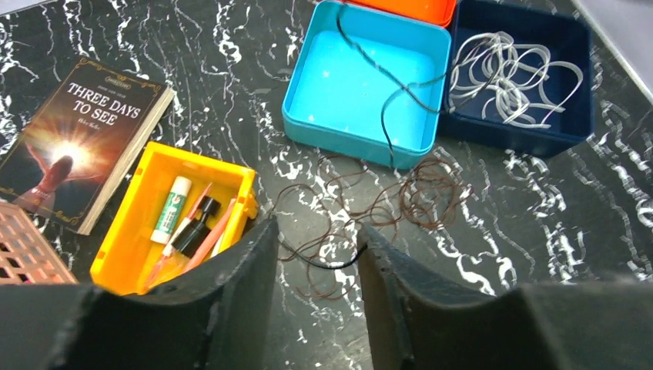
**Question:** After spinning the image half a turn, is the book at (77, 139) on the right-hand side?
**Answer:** yes

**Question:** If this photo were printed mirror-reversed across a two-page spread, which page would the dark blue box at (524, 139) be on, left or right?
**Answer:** left

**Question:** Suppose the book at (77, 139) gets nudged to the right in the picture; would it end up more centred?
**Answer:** yes

